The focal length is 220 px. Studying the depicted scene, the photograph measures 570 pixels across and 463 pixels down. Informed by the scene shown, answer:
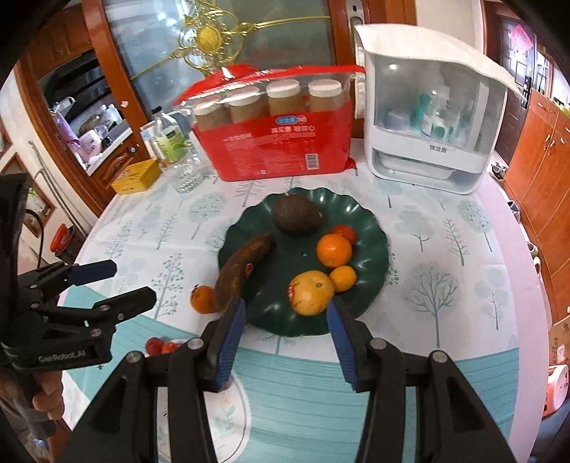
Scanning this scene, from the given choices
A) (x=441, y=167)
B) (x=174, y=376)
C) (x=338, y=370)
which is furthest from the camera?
(x=441, y=167)

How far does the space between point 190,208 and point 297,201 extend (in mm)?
257

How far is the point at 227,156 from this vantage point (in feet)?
1.27

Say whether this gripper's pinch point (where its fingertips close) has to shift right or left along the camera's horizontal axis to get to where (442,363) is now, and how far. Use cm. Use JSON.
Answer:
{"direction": "right", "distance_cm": 5.8}

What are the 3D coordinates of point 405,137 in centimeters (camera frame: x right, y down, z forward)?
(19.3, -17.3, 28.1)

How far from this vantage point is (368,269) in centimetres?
27.2

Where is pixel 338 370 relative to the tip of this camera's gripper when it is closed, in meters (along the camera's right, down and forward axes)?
(0.061, 0.112, 0.093)

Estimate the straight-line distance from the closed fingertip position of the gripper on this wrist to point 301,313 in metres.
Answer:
0.12

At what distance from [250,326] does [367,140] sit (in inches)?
14.33

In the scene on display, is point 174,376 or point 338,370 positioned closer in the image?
point 174,376

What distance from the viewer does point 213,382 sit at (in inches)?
2.42

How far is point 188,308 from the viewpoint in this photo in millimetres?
300

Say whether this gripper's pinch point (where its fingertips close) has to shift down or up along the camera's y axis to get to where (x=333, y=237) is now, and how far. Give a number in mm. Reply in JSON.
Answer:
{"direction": "up", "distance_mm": 46}

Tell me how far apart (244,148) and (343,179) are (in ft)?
0.65

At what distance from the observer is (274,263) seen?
1.033 ft

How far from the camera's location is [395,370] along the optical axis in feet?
0.19

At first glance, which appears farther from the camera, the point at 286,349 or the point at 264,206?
the point at 264,206

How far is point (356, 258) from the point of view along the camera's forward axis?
0.962 ft

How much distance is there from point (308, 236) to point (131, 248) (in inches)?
15.28

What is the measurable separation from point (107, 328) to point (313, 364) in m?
0.22

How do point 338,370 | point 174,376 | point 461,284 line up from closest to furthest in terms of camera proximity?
point 174,376 → point 338,370 → point 461,284

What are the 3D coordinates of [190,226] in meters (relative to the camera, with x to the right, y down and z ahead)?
(-0.189, -0.036, 0.403)

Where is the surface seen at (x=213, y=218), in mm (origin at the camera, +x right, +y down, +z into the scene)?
(-139, -50, 403)

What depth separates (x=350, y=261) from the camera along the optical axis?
0.29 meters

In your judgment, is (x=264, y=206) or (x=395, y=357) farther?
(x=264, y=206)

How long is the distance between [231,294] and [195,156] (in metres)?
0.41

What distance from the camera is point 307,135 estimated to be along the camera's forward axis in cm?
33.9
